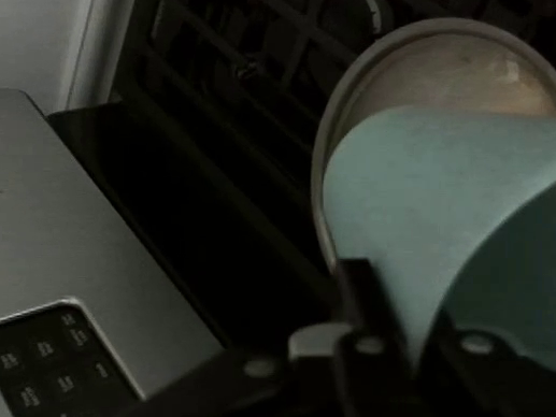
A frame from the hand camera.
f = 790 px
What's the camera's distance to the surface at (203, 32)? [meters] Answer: Close to 0.651 meters.
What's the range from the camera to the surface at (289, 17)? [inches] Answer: Maybe 22.5 inches.
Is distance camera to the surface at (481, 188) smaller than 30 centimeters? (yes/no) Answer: yes
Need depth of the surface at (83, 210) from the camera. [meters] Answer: Close to 0.598 meters.
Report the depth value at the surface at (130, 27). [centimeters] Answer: Roughly 74.4 centimeters from the viewpoint.
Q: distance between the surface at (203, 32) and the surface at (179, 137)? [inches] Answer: Looks like 3.7 inches.
